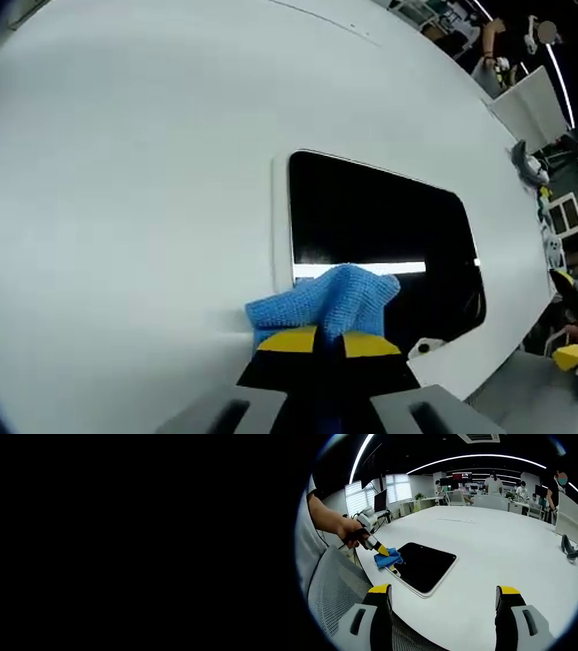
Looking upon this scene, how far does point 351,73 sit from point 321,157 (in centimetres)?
17.8

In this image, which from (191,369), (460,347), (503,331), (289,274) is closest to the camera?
(191,369)

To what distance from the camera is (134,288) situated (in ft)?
0.355

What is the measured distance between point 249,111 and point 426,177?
0.655ft

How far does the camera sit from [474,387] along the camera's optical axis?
15.7 cm

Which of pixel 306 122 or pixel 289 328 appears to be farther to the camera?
pixel 306 122

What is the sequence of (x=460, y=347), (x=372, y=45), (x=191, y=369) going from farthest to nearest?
(x=372, y=45)
(x=460, y=347)
(x=191, y=369)

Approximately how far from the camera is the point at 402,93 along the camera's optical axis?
1.039ft

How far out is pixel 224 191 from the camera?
0.481ft

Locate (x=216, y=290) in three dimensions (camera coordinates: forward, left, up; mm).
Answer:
(125, 40, -39)

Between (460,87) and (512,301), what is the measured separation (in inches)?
28.96

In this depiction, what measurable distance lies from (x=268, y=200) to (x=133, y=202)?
86 millimetres

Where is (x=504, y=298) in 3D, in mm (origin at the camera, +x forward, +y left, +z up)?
(234, -306, -115)

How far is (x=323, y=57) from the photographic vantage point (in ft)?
0.877

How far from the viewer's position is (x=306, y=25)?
30.5cm

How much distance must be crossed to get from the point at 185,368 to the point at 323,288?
0.087 metres

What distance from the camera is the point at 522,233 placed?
0.357 meters

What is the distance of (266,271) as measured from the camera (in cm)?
13.8

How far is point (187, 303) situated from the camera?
11.7cm

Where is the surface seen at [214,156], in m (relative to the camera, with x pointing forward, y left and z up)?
(0.153, 0.049, 0.040)

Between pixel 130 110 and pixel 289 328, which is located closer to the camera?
pixel 289 328

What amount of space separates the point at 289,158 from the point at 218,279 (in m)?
0.096
